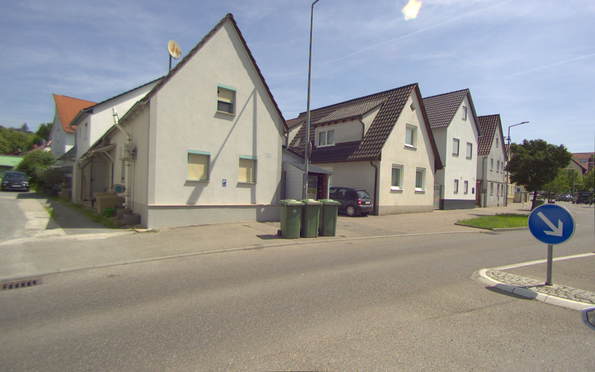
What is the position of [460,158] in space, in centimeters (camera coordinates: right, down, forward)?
(1275, -223, 2423)

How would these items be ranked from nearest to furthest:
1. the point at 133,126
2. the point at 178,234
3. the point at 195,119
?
1. the point at 178,234
2. the point at 195,119
3. the point at 133,126

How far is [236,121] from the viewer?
36.4 feet

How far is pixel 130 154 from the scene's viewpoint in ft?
35.4

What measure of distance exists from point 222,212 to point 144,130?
138 inches

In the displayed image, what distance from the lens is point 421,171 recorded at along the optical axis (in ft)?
65.6

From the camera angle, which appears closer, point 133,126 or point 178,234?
point 178,234

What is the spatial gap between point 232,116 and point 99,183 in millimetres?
10028

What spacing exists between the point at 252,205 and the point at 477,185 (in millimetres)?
24883

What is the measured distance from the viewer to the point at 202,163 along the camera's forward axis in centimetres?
1042

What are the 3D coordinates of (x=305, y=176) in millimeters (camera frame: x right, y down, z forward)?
(217, -443, 11830)

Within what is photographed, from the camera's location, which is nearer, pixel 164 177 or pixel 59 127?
pixel 164 177

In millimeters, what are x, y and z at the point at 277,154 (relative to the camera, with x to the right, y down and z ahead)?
(-893, -1286, 12266)

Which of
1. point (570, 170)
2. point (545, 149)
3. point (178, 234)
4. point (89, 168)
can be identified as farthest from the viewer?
point (570, 170)

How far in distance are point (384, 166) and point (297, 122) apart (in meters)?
9.83

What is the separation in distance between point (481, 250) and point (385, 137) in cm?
1053

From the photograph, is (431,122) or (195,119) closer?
(195,119)

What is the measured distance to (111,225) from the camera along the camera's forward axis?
910 cm

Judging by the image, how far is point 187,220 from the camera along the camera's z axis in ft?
32.6

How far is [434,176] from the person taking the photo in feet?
74.7

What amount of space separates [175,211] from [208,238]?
2451 millimetres

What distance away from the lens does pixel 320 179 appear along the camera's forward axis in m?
12.9

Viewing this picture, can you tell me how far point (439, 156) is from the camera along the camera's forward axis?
890 inches
